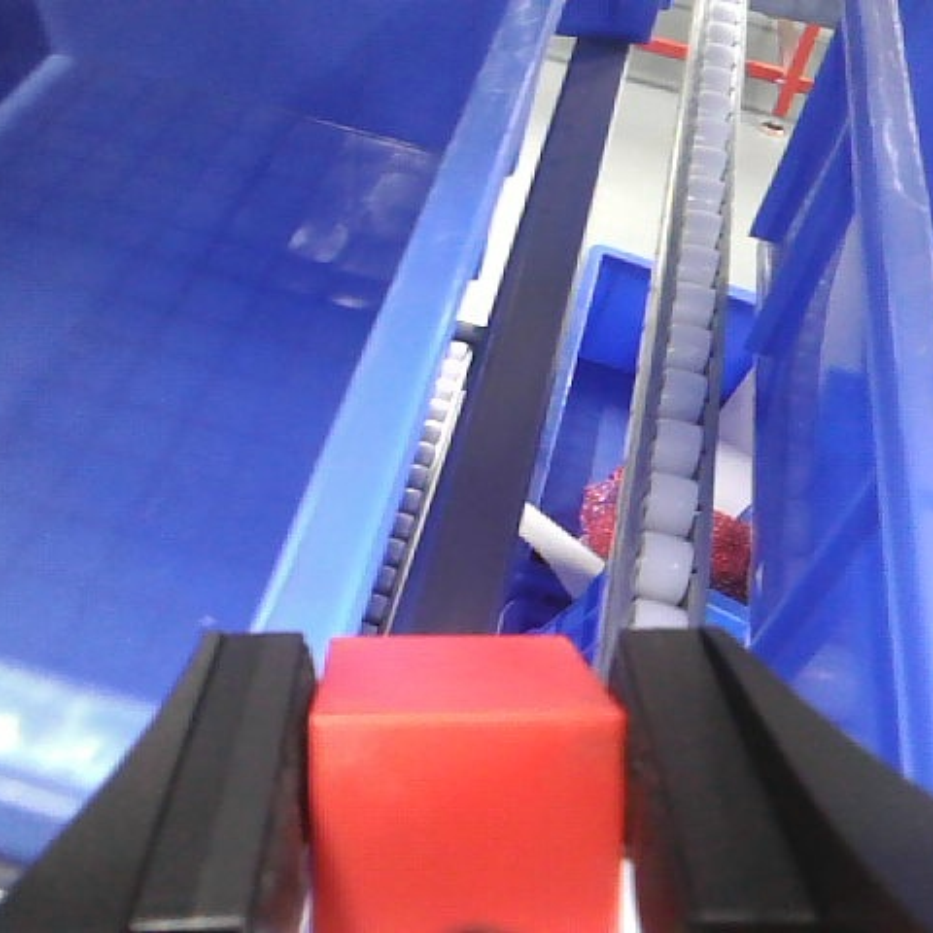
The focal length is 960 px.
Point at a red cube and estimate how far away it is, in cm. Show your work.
Pixel: (467, 753)
Edge pixels: (311, 784), (622, 784)
Span in pixels = 622 - 311 = 311 px
Real span ≈ 3.1 cm
Distance = focal length * real span / span in pixels = 960 * 3.1 / 311 = 9.6 cm
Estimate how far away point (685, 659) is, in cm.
10.0
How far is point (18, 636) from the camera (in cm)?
36.0
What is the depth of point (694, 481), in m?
0.470
